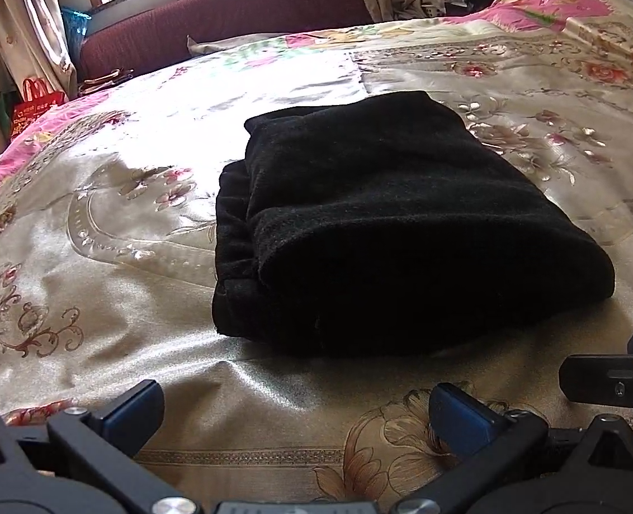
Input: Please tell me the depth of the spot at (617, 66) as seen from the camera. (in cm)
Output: Depth: 58.6 centimeters.
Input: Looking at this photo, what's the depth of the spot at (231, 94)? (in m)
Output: About 0.682 meters from the camera.
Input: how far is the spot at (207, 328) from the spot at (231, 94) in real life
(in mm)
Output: About 550 millimeters apart.
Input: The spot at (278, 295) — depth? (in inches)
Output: Roughly 7.4 inches.
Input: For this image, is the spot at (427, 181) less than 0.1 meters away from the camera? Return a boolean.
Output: false
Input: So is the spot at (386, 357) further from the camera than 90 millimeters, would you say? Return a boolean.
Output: true
